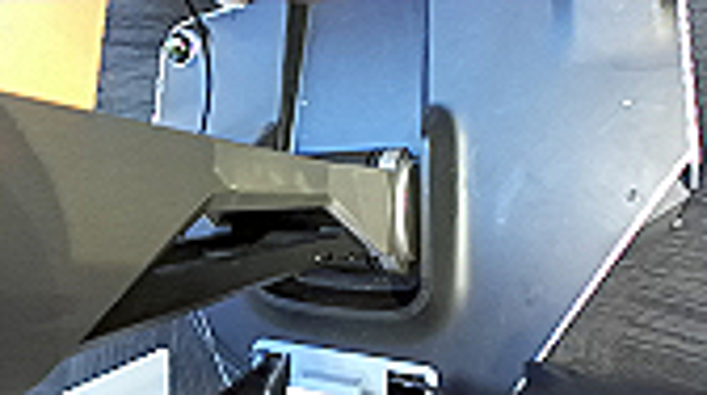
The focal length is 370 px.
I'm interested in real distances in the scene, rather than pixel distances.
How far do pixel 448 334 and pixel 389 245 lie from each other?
0.128 meters

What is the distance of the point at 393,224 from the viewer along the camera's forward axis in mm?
330

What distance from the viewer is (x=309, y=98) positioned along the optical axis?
0.504m

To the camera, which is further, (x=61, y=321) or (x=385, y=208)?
(x=385, y=208)

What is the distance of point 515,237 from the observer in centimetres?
36.2

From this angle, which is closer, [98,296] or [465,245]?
[98,296]

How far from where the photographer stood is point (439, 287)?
0.379 m

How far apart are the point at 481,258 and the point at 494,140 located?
0.401 ft

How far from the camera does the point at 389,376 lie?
1.286 ft

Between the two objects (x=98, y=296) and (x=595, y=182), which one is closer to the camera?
(x=98, y=296)

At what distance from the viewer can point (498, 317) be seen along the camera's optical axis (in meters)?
0.360

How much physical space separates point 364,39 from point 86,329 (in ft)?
1.526

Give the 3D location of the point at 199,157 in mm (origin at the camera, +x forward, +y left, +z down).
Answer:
(149, 58, -18)

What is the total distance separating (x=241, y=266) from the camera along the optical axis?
0.610ft

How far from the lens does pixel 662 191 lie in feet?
1.055

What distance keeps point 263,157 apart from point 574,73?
0.334 m

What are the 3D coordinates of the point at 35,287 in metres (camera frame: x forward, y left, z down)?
(0.095, 0.080, 0.023)

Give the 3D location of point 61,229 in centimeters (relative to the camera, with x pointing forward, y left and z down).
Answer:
(10.1, 7.8, 0.8)

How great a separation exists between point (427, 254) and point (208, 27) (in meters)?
0.460

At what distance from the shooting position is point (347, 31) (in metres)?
0.495

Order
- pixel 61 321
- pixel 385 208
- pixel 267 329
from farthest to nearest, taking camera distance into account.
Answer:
pixel 267 329 → pixel 385 208 → pixel 61 321

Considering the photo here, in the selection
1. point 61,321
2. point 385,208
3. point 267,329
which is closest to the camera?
point 61,321
